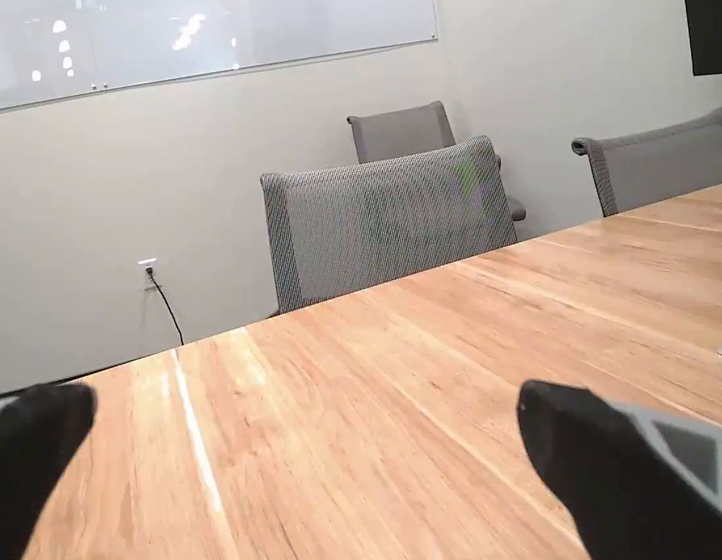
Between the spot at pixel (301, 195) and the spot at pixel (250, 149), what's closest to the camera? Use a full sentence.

Between the spot at pixel (301, 195) and the spot at pixel (250, 149), the one that comes first in depth is the spot at pixel (301, 195).

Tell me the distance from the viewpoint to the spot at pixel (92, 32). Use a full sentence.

From the viewpoint of this photo, the spot at pixel (92, 32) is 2.27 m away.

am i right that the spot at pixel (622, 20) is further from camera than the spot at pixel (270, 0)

no

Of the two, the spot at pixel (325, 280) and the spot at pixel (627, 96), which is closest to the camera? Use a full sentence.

In the depth comparison of the spot at pixel (325, 280) and the spot at pixel (627, 96), the closer one is the spot at pixel (325, 280).

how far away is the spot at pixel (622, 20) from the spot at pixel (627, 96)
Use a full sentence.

The actual distance between the spot at pixel (627, 96) and the spot at pixel (622, 20) is close to 0.22 m.

